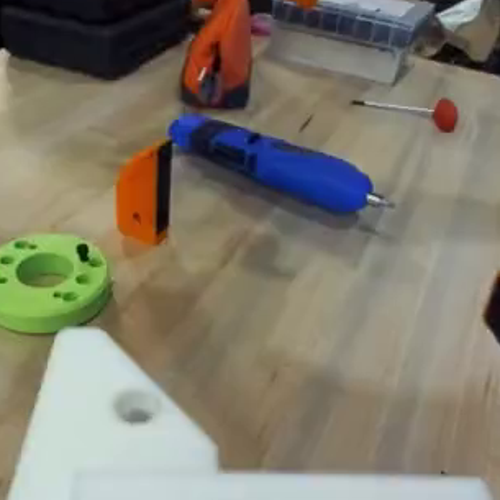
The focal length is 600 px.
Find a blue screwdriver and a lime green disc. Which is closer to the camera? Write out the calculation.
Blue screwdriver: pixel (295, 169), depth ≈ 52.3 cm
Lime green disc: pixel (45, 282), depth ≈ 42.6 cm
Depths: 42.6 < 52.3
Closer to the camera: lime green disc
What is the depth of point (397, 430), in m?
0.352
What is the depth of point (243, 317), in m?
0.419
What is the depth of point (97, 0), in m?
0.683
